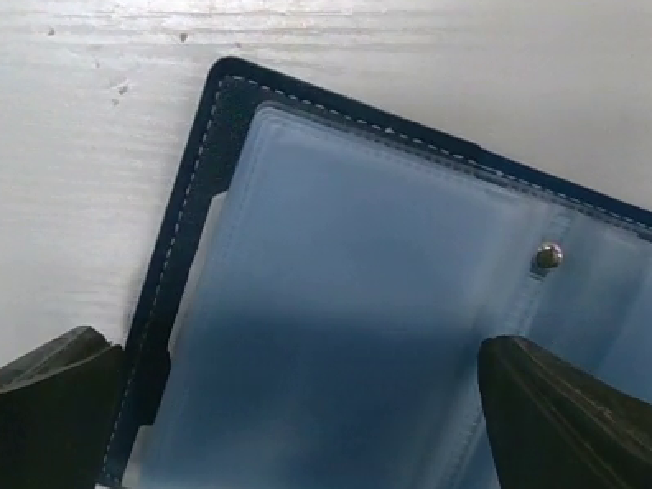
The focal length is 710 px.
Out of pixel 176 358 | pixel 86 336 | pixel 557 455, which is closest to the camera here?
pixel 557 455

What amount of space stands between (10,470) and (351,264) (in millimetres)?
80

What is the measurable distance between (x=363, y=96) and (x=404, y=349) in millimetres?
55

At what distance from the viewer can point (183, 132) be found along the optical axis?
0.506 feet

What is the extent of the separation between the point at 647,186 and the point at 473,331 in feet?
0.159

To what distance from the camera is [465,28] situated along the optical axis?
0.487ft

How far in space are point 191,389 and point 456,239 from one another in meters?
0.067

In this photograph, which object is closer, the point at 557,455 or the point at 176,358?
the point at 557,455

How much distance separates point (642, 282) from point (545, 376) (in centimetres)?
5.3

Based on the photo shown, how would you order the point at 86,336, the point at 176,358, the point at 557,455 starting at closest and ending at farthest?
the point at 557,455 → the point at 86,336 → the point at 176,358

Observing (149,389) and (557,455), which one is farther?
(149,389)

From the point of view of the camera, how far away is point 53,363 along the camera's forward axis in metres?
0.118

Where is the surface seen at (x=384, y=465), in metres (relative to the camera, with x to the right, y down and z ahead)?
(0.013, 0.050, 0.159)

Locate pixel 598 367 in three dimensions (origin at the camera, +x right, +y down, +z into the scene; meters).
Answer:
(0.059, 0.027, 0.154)

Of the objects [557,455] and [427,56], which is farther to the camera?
[427,56]

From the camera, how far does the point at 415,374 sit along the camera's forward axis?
155 mm

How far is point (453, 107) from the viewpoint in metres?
0.152

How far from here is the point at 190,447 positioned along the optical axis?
6.27 inches

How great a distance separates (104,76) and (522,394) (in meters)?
0.107

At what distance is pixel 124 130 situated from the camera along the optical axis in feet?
0.507

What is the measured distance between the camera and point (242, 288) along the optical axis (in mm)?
152

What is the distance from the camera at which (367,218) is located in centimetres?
14.9

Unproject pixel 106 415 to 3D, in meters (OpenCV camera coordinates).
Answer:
(-0.043, 0.033, 0.136)
